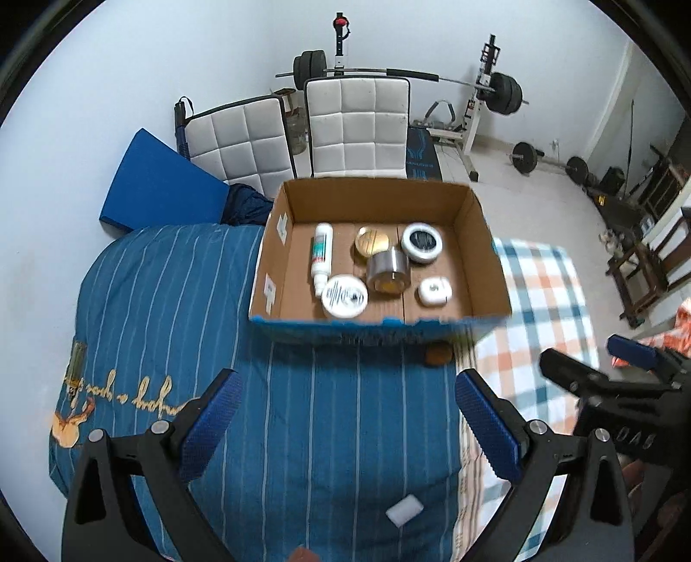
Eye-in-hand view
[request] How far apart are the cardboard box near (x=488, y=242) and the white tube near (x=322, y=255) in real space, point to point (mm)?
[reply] 270 millimeters
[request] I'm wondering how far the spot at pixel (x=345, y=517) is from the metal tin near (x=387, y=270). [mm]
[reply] 375 millimeters
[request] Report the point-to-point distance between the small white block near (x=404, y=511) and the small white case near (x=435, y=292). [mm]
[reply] 342 millimeters
